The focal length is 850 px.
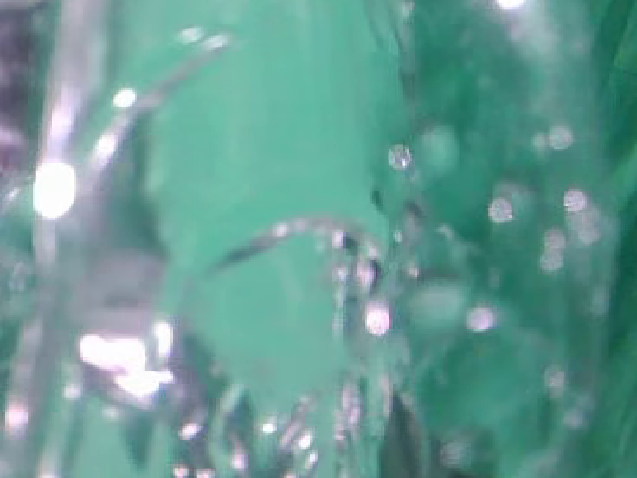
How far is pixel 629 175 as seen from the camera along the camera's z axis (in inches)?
13.50

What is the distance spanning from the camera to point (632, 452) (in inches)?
14.12

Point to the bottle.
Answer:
(250, 253)

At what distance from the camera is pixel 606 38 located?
0.33 m

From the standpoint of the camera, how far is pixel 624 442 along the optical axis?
358mm

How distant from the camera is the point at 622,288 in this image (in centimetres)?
35.2
